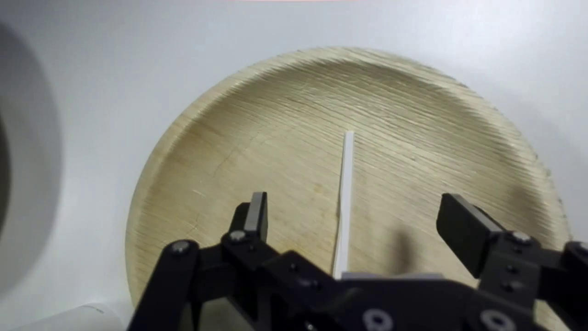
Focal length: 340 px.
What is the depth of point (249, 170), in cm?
21.9
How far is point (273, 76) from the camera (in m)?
0.20
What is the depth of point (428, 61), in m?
0.21
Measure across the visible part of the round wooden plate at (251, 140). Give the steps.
Physical size ≈ 22.4 cm
Edges: (139, 180), (537, 158)
Size in pixels = sqrt((537 - 139)^2 + (180 - 158)^2) = 399 px
